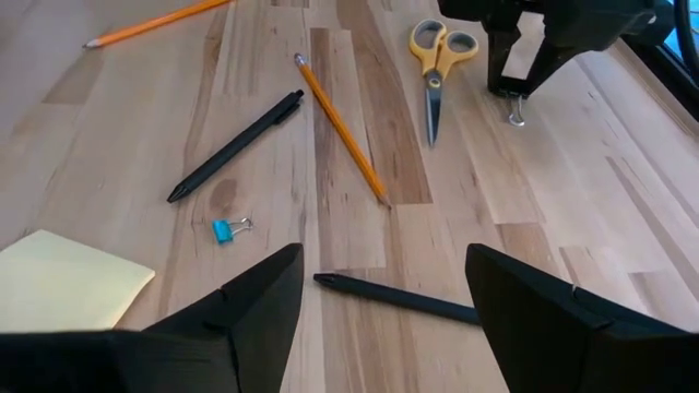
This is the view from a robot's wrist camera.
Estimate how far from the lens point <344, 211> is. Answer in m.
~0.257 meters

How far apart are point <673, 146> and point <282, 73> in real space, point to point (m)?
~0.391 meters

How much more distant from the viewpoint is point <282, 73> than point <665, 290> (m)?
~0.078 meters

